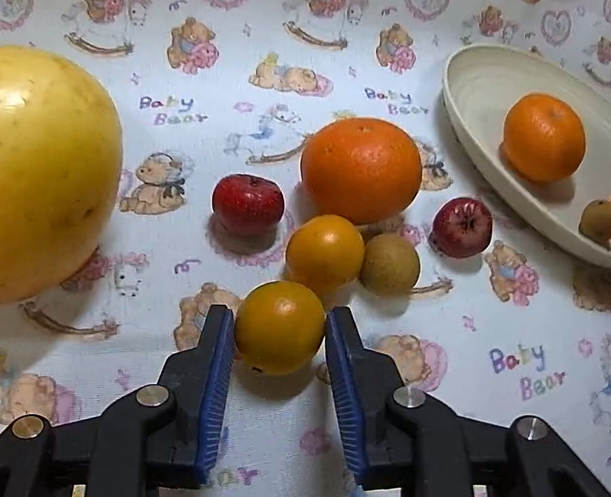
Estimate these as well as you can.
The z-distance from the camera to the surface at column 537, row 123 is 18 centimeters.
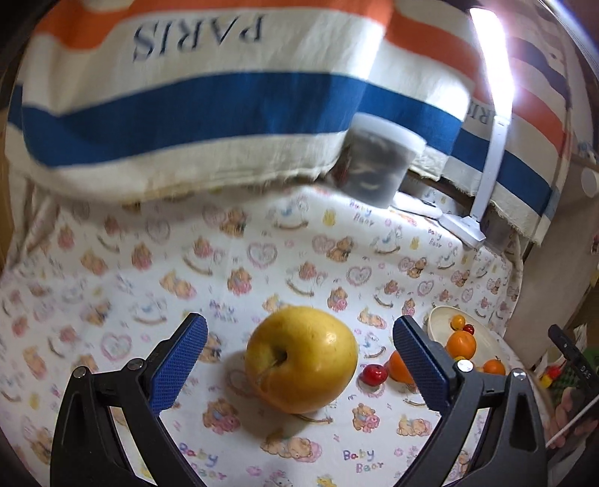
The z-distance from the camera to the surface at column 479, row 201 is 33 centimeters.
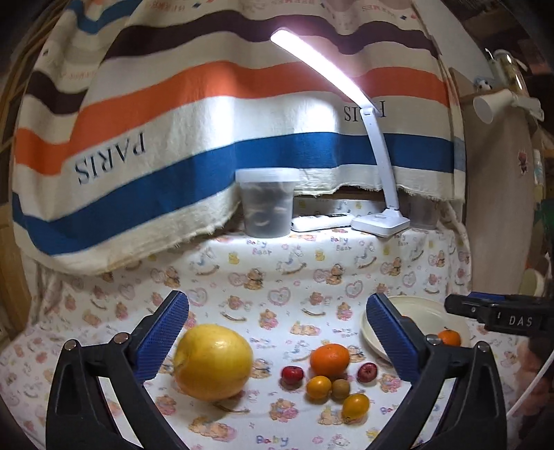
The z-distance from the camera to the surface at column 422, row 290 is 35 centimeters.
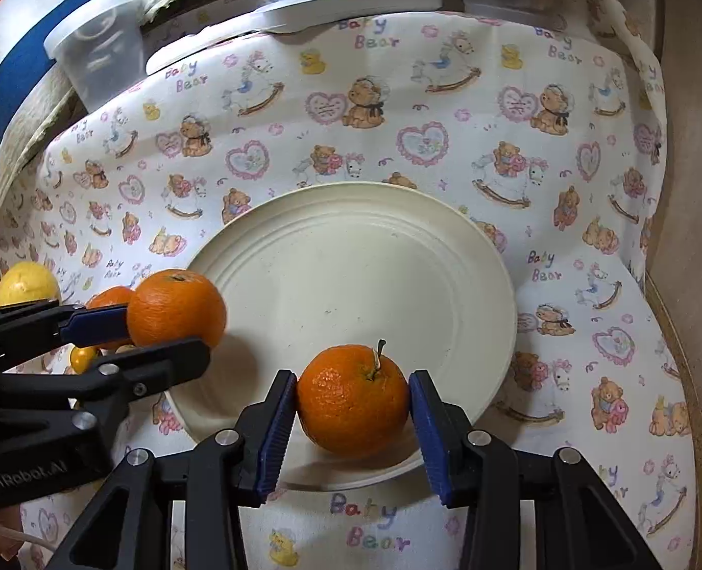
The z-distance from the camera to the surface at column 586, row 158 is 17 centimeters.
